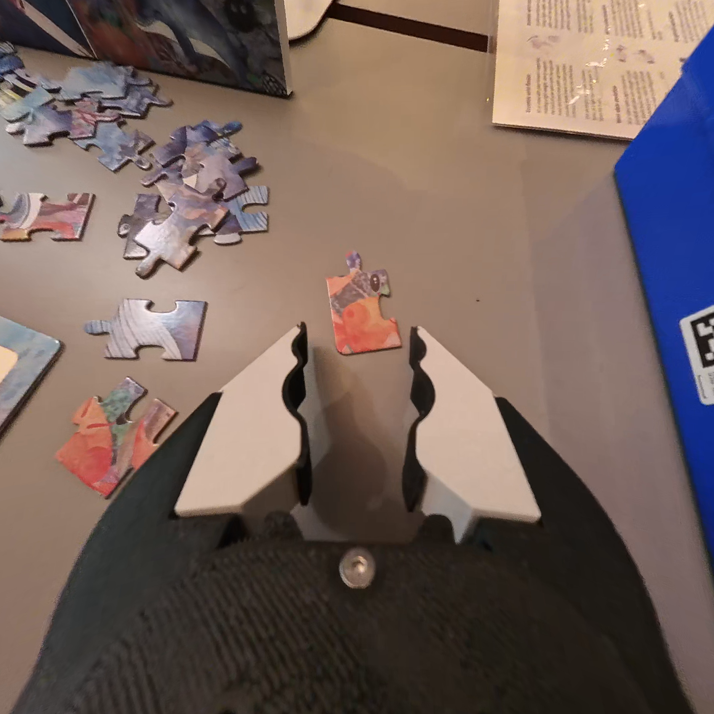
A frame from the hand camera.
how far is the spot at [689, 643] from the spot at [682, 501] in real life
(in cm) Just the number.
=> 5.3
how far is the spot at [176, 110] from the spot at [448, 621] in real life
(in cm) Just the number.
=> 30.6
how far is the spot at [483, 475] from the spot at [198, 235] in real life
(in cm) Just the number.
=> 19.4
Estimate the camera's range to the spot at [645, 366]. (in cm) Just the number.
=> 15.5
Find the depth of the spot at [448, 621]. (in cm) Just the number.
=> 4.4
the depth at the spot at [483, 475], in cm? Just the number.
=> 6.9
